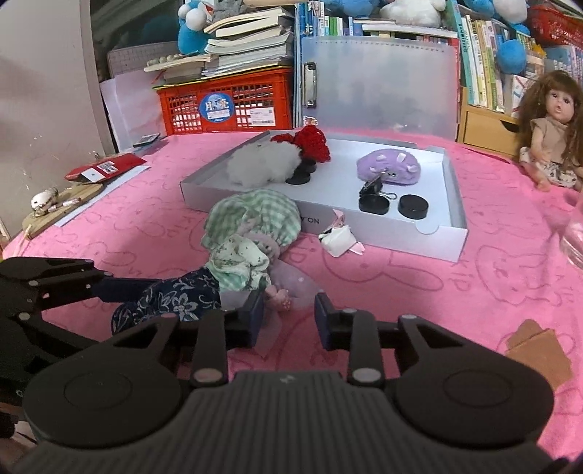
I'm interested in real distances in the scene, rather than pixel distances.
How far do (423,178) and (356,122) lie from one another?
24.0cm

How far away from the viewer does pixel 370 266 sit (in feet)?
0.699

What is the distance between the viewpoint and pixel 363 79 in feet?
1.534

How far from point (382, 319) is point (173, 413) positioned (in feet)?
0.514

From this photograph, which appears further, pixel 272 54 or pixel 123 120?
pixel 123 120

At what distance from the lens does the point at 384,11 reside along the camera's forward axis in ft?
1.439

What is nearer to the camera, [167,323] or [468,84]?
[167,323]

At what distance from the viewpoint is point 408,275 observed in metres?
0.200

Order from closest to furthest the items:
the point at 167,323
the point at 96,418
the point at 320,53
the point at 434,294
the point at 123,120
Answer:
1. the point at 96,418
2. the point at 167,323
3. the point at 434,294
4. the point at 320,53
5. the point at 123,120

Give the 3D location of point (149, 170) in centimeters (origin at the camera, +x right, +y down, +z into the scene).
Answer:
(-26.3, -11.8, 45.4)

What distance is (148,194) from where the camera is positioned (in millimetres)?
364

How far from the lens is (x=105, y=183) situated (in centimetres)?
42.9

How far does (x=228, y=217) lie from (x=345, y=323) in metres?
0.132

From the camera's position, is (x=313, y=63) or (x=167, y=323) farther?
(x=313, y=63)

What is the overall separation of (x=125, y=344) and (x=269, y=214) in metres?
0.152

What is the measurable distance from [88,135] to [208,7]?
497 millimetres

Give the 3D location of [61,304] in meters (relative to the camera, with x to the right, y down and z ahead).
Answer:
(-0.157, 0.050, 0.133)

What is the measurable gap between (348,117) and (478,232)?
1.220ft

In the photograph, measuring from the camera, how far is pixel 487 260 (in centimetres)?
20.2

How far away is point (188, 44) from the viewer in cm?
55.1

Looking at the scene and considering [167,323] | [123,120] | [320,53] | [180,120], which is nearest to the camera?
[167,323]

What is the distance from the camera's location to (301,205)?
0.778ft

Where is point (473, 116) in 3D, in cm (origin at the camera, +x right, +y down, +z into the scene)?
(37.7, -23.7, 42.4)
